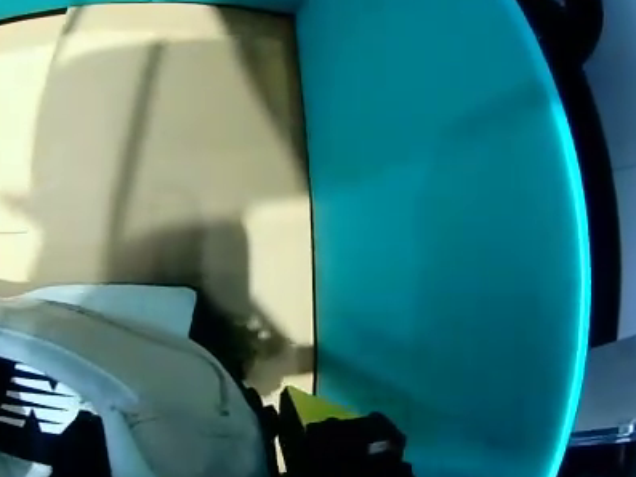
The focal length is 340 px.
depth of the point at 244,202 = 16.7 centimetres
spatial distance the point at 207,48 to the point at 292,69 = 5.2 centimetres
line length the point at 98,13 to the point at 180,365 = 20.8 centimetres
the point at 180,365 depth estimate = 7.9 centimetres
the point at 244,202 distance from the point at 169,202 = 3.8 centimetres
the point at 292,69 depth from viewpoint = 18.9 centimetres
